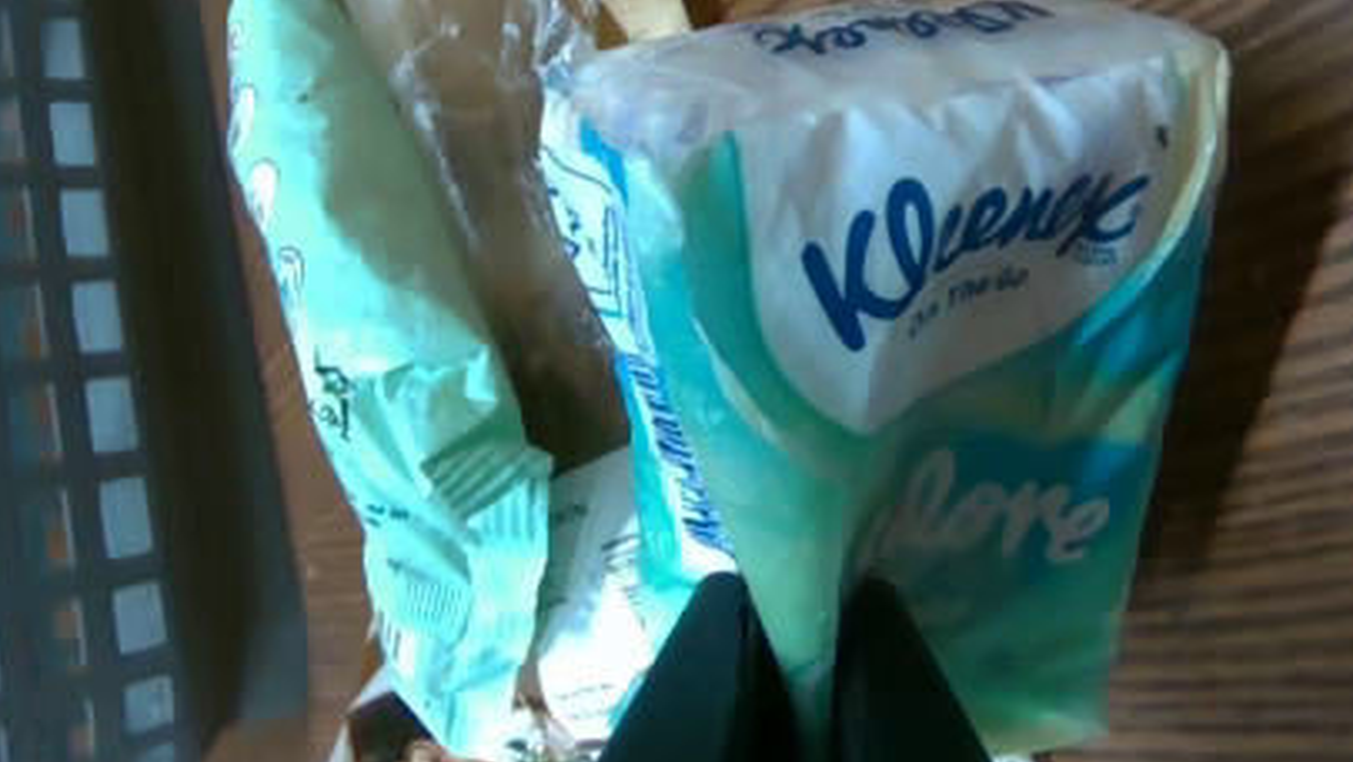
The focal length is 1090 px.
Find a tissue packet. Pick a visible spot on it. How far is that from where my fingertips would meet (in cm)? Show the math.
Where the fingertips would meet: at (782, 637), depth ~ 9.5 cm
Tissue packet: at (880, 188), depth ~ 7.5 cm
Ahead = object depth - fingertip depth = 7.5 - 9.5 = -2.0 cm
Right of the fingertips ~ 0.7 cm
Down from the fingertips ~ -3.8 cm
Total distance = sqrt(ahead**2 + right**2 + down**2) = sqrt((-2.0)**2 + 0.7**2 + (-3.8)**2) = 4.4 cm
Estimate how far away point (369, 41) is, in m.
0.168
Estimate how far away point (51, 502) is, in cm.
34.7
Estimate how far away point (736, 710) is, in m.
0.071
